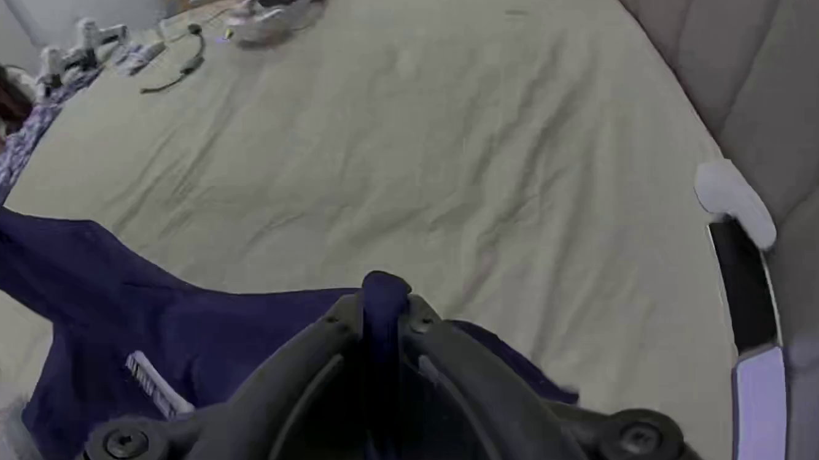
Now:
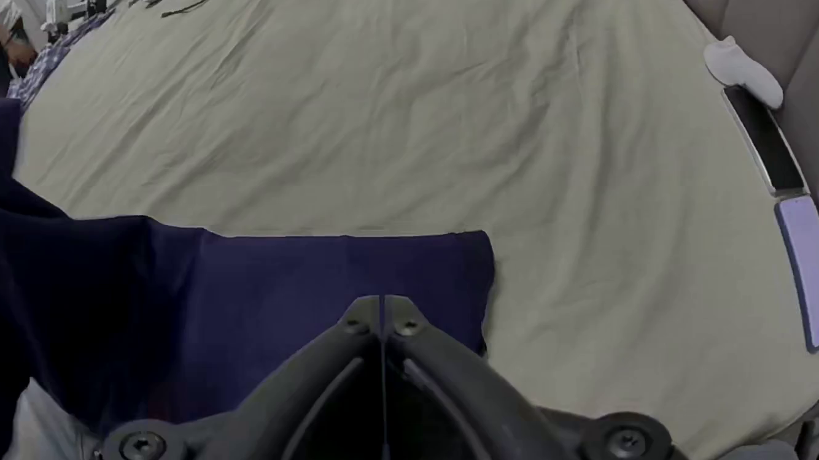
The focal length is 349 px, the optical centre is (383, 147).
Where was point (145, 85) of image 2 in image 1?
[121, 183]
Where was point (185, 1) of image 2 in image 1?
[162, 78]
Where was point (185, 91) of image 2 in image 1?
[154, 202]
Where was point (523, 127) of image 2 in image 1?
[461, 297]
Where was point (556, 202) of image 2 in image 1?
hidden
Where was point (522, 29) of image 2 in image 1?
[484, 157]
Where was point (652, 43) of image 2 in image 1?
[634, 167]
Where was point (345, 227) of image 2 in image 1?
hidden
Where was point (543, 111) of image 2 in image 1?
[486, 277]
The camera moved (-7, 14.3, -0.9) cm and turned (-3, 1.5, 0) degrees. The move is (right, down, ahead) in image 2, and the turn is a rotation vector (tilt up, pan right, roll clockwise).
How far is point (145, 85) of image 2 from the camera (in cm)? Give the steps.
Match in image 1: (121, 183)
Lens distortion: too large to triangulate
Depth: about 50.4 cm
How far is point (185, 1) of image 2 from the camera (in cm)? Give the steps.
Match in image 1: (162, 78)
Lens distortion: too large to triangulate
Depth: about 72.1 cm
